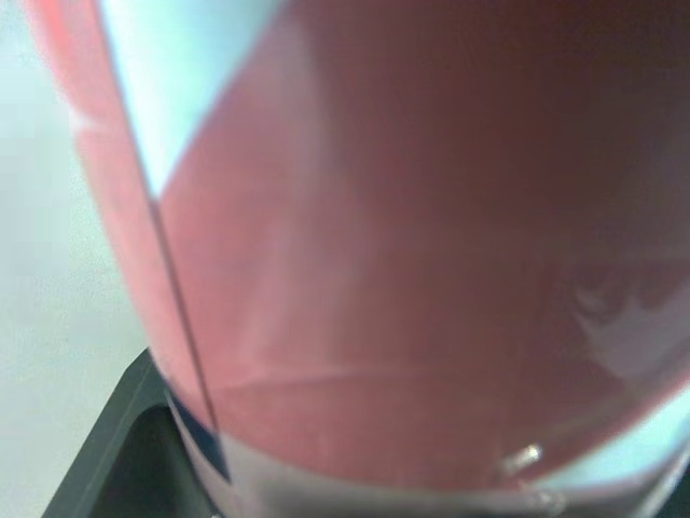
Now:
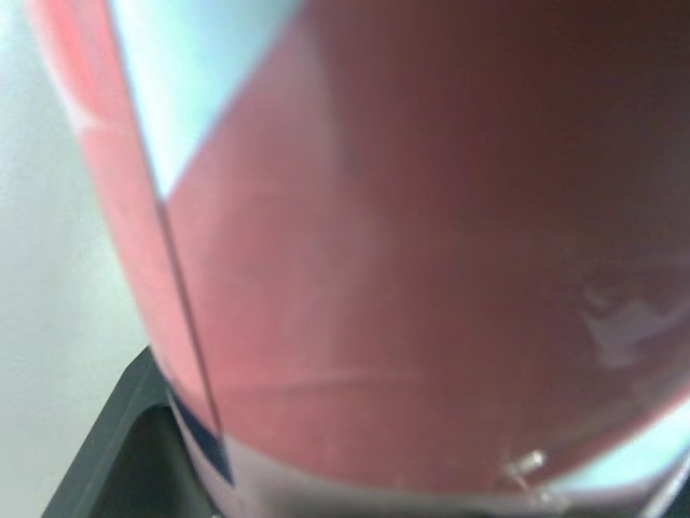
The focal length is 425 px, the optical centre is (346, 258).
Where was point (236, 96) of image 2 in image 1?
moved
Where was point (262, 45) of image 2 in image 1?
moved
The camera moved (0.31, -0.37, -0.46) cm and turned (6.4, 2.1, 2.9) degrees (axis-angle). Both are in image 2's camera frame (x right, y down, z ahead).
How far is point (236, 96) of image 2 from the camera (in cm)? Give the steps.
In image 1: it moved, so can't triangulate
Estimated depth ≈ 6.7 cm
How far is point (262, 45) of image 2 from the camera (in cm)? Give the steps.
In image 1: it moved, so can't triangulate
Estimated depth ≈ 6.4 cm
